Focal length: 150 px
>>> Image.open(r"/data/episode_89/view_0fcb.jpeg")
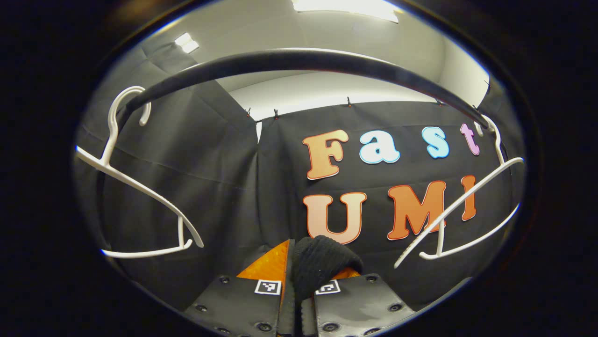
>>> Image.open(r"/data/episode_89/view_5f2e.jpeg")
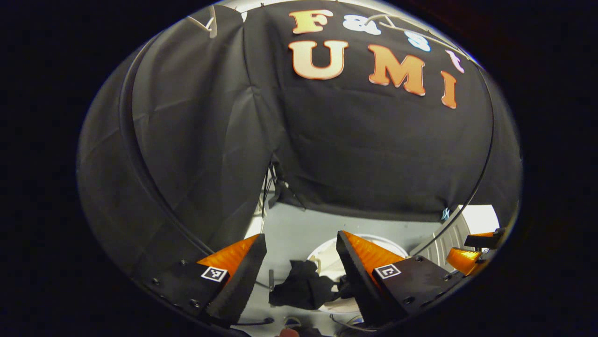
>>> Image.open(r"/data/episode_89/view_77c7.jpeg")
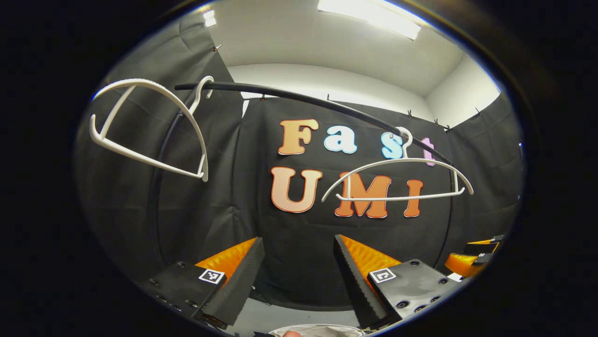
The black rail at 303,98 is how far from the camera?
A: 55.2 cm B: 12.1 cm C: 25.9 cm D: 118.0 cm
C
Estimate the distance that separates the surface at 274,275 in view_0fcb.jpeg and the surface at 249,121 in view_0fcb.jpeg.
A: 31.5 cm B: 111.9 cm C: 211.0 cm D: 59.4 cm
B
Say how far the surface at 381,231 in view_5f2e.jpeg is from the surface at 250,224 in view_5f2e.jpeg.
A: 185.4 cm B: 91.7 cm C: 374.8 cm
B
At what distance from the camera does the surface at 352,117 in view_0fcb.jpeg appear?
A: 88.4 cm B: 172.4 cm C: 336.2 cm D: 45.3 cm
A
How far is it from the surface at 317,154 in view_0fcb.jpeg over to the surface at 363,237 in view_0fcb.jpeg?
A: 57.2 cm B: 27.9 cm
A
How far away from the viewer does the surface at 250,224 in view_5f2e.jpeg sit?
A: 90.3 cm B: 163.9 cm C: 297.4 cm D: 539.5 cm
A
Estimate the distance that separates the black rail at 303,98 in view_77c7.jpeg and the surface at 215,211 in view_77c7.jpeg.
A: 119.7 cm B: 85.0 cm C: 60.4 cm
B
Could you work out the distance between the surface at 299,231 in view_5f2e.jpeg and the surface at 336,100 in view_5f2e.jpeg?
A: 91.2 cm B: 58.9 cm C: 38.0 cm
A
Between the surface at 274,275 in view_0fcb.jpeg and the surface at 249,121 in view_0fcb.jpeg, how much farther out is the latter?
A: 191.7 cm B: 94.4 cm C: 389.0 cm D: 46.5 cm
B
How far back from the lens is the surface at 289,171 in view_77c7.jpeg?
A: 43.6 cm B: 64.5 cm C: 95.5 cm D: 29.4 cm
C
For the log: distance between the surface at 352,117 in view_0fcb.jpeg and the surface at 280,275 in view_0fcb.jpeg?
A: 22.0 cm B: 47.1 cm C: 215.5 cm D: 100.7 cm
D
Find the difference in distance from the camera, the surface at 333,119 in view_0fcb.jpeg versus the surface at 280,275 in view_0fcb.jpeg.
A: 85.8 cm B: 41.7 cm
A
